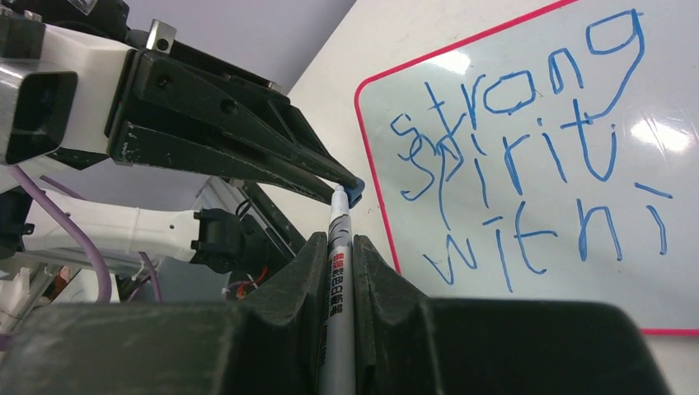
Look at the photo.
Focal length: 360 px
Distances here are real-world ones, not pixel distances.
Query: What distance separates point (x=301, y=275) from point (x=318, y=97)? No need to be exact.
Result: I'd say 666 millimetres.
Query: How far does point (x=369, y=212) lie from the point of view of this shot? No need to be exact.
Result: Roughly 554 millimetres.
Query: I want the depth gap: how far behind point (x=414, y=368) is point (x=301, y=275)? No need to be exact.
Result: It's 57 millimetres farther away.
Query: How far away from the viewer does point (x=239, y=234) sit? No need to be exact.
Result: Approximately 570 millimetres.
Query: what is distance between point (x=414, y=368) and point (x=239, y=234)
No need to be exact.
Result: Best guess: 563 millimetres.
